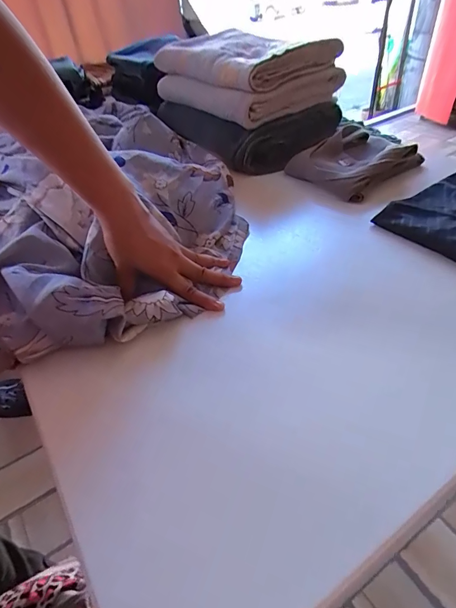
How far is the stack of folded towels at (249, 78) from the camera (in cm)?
76.9
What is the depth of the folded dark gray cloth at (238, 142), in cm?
79.1
